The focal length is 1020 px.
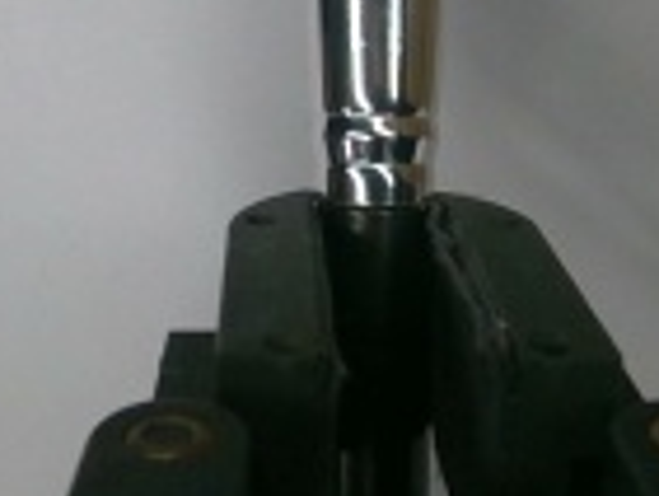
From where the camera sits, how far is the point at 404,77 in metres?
0.086

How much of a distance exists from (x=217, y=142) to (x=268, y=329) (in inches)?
2.59

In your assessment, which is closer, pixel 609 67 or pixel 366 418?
pixel 366 418

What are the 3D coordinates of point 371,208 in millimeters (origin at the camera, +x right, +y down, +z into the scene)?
(4, -3, 88)

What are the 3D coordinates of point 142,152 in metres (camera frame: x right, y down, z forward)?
(-0.025, -0.013, 0.137)

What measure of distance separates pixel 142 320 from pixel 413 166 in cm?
5.9

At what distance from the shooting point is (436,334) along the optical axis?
0.089 metres

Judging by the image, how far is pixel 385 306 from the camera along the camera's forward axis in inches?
3.50

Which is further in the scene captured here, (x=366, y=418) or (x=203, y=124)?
(x=203, y=124)

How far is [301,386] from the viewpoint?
70 mm

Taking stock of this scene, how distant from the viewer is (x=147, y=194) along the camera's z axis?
0.136 meters

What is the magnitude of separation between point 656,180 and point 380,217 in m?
0.053

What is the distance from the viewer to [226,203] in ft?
0.442

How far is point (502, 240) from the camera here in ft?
0.286

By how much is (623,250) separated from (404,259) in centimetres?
4.8

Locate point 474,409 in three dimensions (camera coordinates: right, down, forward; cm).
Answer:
(1.1, 1.2, 7.7)

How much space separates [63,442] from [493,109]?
0.071 meters

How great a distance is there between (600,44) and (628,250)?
26 mm

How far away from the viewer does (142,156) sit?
137mm

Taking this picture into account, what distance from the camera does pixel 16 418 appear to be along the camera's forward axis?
5.36 inches

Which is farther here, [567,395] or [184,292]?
[184,292]
